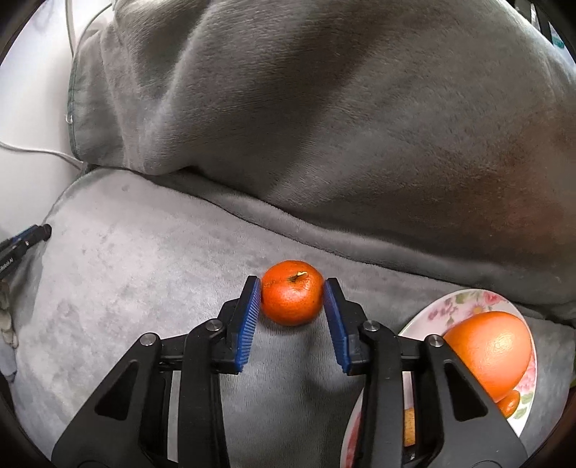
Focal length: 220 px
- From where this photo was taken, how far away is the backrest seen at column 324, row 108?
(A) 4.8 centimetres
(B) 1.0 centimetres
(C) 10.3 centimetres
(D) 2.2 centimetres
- C
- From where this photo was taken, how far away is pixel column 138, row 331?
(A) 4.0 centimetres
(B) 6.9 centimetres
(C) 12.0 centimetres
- C
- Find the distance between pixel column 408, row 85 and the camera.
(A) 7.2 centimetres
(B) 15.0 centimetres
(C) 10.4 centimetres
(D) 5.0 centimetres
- A
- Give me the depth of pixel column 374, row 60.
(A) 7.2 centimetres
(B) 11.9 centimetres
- A
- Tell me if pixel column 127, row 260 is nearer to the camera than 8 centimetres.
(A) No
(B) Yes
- A
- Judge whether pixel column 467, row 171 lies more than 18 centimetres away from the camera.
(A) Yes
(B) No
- B
